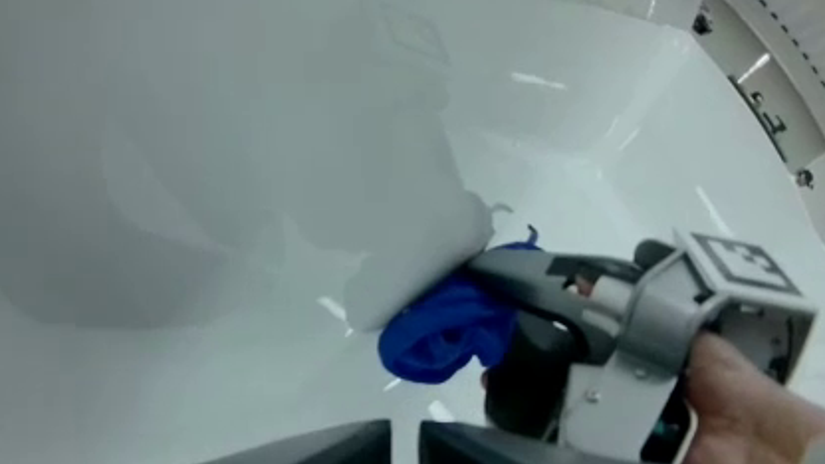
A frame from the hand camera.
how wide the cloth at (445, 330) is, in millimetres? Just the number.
49
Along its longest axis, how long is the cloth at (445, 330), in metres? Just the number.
0.08
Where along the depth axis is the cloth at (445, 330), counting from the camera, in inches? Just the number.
7
